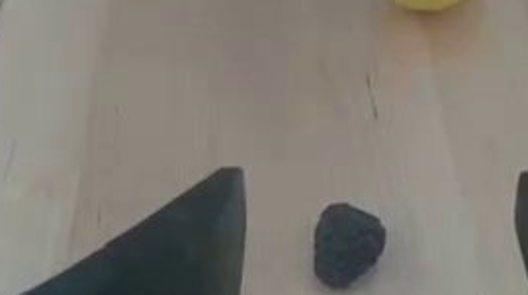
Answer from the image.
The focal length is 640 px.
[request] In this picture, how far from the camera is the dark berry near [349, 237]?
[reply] about 20.9 cm
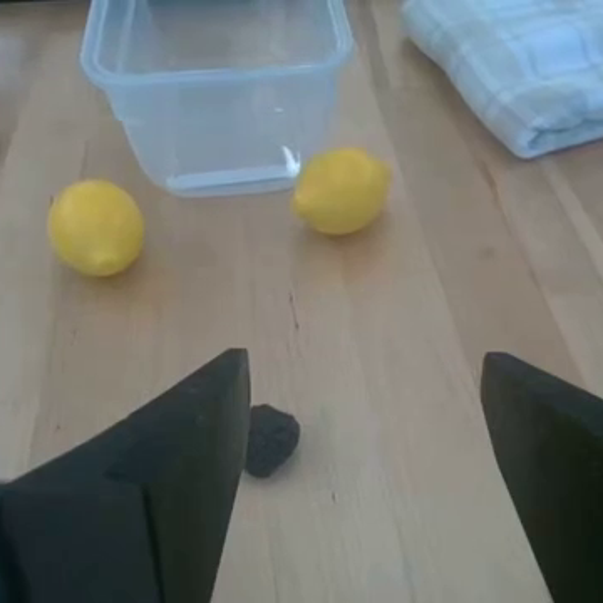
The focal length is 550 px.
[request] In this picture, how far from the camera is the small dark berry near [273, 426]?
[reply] about 21.1 cm
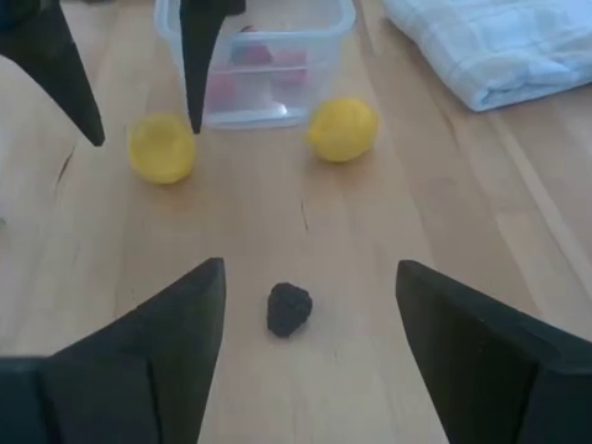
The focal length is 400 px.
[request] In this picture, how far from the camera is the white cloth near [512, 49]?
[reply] about 30.8 cm
